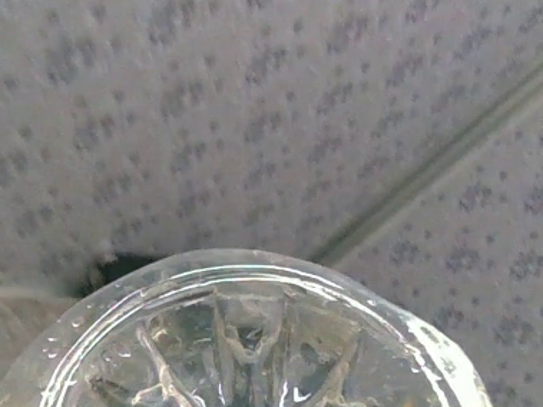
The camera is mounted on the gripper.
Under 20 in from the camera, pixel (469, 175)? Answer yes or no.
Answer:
No.
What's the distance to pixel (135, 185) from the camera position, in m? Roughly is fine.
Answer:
It's about 0.60 m away.
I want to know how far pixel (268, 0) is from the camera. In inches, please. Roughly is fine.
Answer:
Pixel (268, 0) sits about 19 in away.
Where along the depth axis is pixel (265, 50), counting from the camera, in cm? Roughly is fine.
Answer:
Its depth is about 53 cm.
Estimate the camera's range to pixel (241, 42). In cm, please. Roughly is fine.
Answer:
About 51 cm from the camera.
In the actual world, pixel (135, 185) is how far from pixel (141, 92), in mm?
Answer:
Somewhere around 127 mm.
